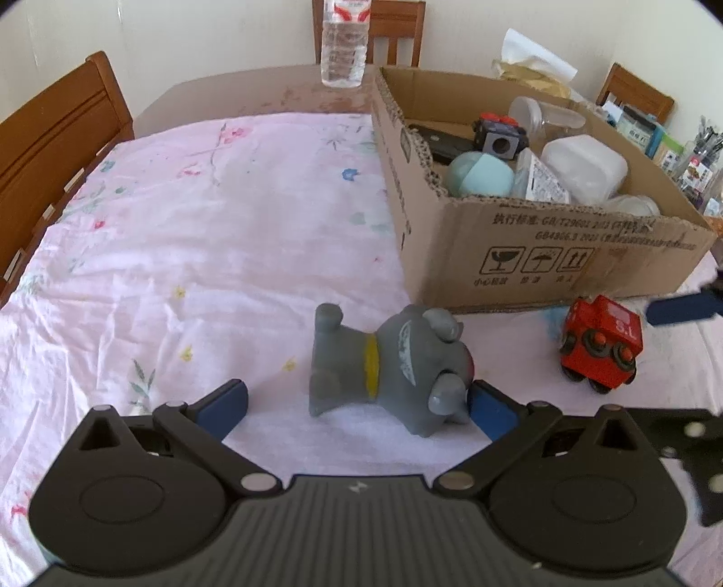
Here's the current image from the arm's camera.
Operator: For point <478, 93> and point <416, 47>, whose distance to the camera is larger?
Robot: Point <416, 47>
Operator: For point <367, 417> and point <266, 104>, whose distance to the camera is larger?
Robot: Point <266, 104>
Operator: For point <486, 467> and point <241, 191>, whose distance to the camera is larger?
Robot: Point <241, 191>
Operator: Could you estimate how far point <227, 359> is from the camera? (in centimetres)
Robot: 15.5 centimetres
